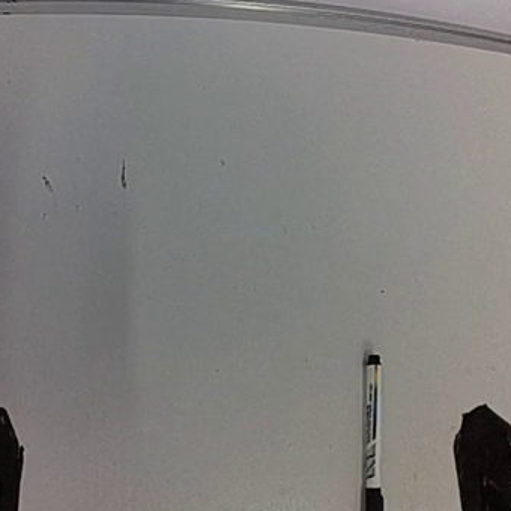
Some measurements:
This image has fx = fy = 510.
Input: If the end effector travels 60cm straight along where it's pointed, does it stop short of the whiteboard at (197, 211)?
A: No
B: Yes
Output: A
Input: What forward advance puts the fingertips level with the marker at (373, 365)?
A: 7.3cm
B: 10.3cm
C: 20.5cm
D: 14.5cm
Output: C
Input: Which way is the marker at (373, 365), left or right of the gripper jaws?
A: right
B: left
Output: A
Input: With respect to the gripper, is the whiteboard at (197, 211) located on the left or on the right?
A: left
B: right
Output: A
